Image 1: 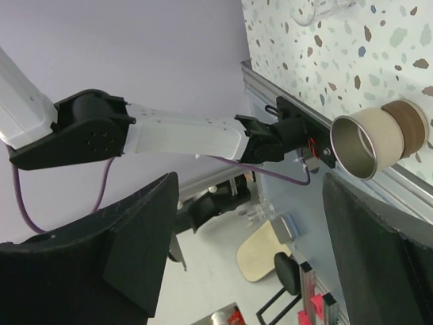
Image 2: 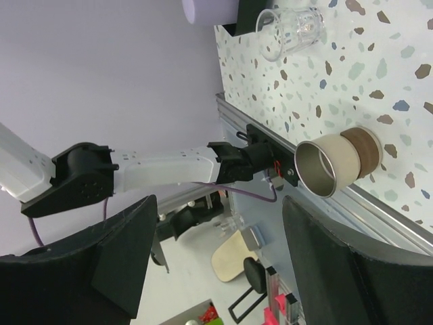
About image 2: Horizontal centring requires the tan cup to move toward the left.
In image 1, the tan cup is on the right.
